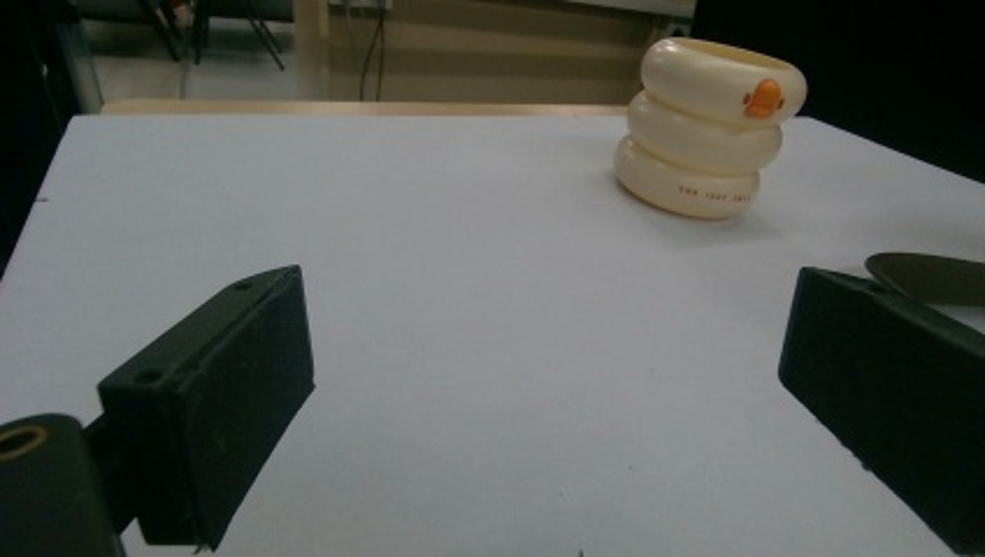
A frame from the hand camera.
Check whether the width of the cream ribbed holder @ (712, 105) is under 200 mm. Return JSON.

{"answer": true}

